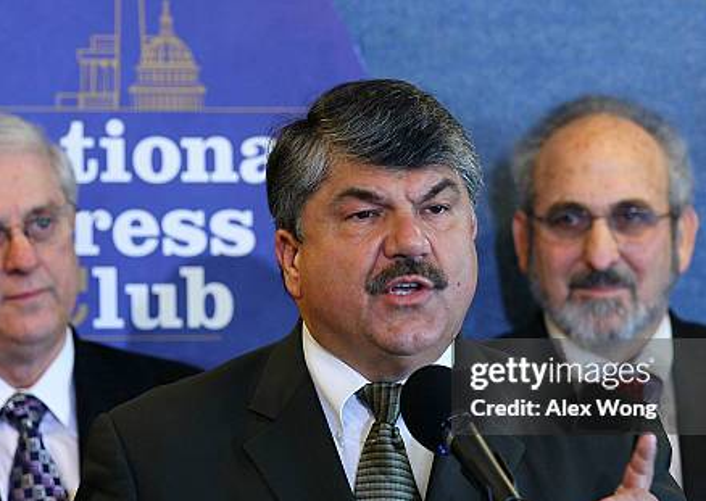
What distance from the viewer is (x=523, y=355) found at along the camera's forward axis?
6.55 m

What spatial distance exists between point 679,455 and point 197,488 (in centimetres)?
243

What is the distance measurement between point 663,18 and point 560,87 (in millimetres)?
298

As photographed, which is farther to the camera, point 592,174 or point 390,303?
point 592,174

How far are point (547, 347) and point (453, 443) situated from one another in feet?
10.3

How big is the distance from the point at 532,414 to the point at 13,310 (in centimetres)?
173

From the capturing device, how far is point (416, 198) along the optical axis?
444 cm

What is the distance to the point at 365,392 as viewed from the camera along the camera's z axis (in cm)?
453

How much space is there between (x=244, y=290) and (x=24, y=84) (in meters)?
0.71

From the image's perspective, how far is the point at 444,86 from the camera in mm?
6955

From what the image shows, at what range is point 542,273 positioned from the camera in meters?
6.80

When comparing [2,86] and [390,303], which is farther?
[2,86]

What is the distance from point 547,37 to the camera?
6994mm

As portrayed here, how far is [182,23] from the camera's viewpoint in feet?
22.3

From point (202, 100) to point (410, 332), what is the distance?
2519 millimetres

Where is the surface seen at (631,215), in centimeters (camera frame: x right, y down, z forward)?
(64, -8, 665)

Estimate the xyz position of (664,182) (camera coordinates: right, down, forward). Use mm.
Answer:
(727, -158, 6768)

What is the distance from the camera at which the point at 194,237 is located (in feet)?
22.4

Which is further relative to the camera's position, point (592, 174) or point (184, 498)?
point (592, 174)

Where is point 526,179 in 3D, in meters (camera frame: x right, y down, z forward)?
(0.41, -0.17, 6.88)

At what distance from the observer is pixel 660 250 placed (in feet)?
22.0
